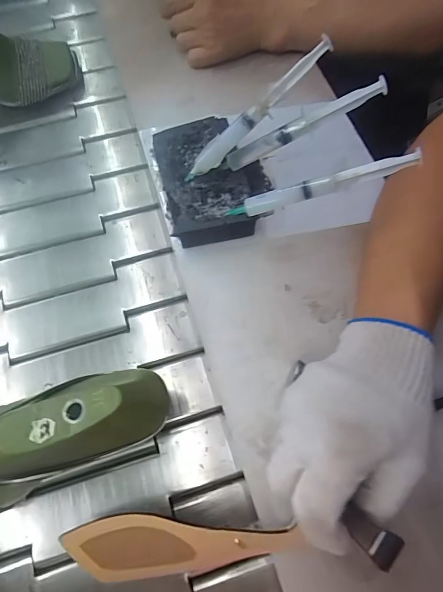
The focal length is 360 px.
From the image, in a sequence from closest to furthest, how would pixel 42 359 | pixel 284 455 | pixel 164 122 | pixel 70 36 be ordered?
pixel 284 455, pixel 42 359, pixel 164 122, pixel 70 36

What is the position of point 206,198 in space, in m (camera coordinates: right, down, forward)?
(-0.015, -0.095, 0.354)

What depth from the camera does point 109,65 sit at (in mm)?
530

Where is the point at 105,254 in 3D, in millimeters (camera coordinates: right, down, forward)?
(-138, -49, 428)

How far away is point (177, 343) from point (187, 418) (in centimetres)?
7.7

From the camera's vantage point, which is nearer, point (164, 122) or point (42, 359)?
point (42, 359)

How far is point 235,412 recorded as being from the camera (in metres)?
0.315

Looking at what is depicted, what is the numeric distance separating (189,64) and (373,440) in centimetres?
46.2

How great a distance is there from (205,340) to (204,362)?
50 mm

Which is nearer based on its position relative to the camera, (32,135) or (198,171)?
(198,171)

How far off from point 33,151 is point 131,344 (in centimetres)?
30.8

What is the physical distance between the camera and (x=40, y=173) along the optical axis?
0.475 metres

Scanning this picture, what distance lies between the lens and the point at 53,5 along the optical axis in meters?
0.587

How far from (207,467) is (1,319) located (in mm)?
271

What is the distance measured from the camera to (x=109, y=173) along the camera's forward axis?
0.468 meters

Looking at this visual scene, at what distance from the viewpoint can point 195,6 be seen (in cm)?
42.1

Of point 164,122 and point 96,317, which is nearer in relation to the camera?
point 96,317

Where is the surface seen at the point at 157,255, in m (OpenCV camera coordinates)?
(-0.077, -0.049, 0.431)

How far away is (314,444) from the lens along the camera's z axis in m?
0.221

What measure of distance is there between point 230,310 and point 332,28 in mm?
388

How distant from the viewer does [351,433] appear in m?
0.217

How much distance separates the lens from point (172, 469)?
13.61 inches

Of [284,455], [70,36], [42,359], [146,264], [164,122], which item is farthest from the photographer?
[70,36]
